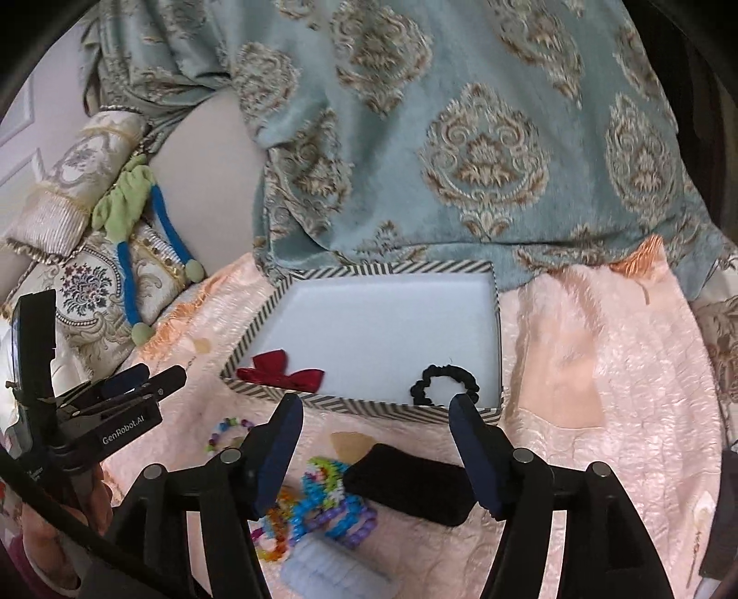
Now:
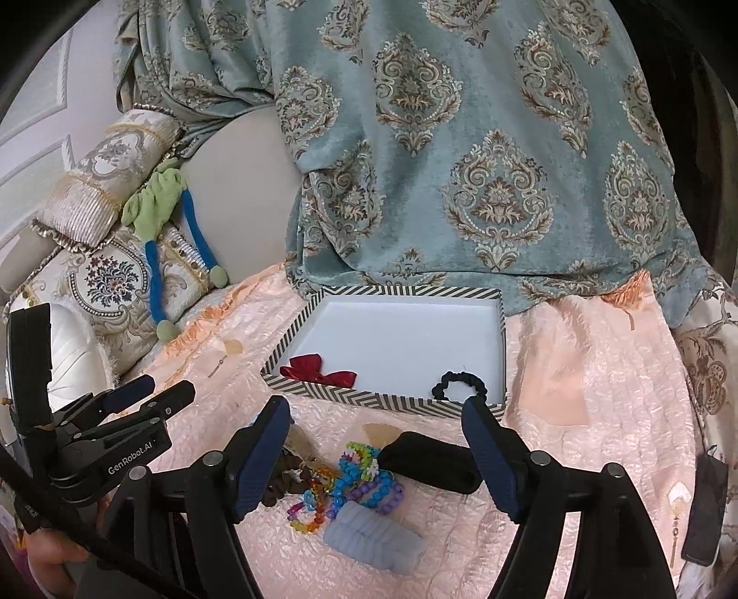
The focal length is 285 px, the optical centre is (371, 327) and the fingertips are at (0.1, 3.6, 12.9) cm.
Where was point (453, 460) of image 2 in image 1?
[436, 483]
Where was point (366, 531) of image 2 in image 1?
[325, 573]
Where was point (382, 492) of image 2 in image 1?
[349, 520]
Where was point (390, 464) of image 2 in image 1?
[357, 487]
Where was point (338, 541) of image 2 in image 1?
[295, 581]
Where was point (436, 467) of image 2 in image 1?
[413, 491]
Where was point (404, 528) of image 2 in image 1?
[370, 570]
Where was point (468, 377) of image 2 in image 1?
[455, 371]
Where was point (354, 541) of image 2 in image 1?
[312, 583]
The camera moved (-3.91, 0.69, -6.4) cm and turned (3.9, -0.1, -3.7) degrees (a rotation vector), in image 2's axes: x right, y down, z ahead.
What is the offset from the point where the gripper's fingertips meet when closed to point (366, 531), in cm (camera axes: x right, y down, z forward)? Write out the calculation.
In image 1: (325, 573)
Lens distortion: too large to triangulate
Depth ≈ 19.2 cm
Right of the camera ≈ -0.4 cm
Down from the camera ≈ 17.0 cm
Offset = (right, down, depth) - fingertips = (-0.4, 17.0, 19.2) - (0.1, 3.6, 12.9) = (-0.5, 13.4, 6.3) cm
Would closing now pinch that exact spot? no
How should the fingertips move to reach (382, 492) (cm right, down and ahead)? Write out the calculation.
In image 1: (349, 520)
Lens distortion: too large to triangulate
Depth ≈ 24.4 cm
Right of the camera ≈ 1.1 cm
Down from the camera ≈ 16.1 cm
Offset = (right, down, depth) - fingertips = (1.1, 16.1, 24.4) - (0.1, 3.6, 12.9) = (1.0, 12.5, 11.5) cm
Would closing now pinch that exact spot? no
